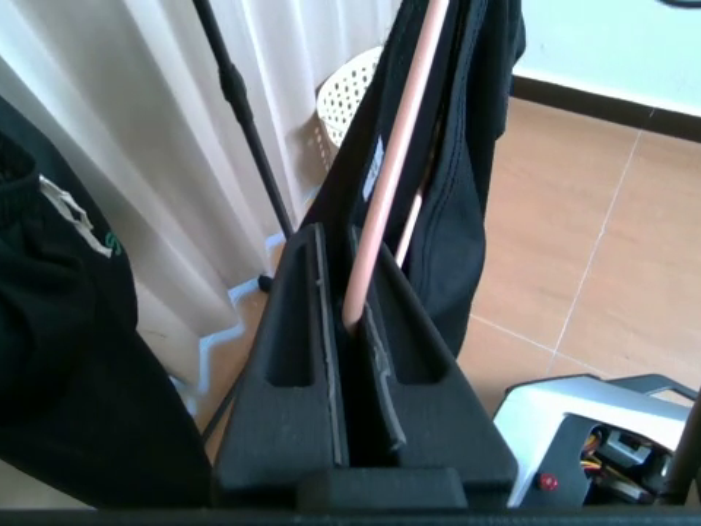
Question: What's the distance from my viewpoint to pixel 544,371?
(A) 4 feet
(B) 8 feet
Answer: A

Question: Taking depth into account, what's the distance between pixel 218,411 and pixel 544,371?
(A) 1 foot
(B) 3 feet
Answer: B

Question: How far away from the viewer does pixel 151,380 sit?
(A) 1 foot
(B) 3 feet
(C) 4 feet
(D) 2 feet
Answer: D

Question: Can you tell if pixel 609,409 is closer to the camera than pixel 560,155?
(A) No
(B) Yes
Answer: B

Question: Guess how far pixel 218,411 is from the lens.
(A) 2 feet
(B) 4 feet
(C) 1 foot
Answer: B

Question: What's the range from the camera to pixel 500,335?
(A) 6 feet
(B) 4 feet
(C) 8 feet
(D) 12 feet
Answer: B

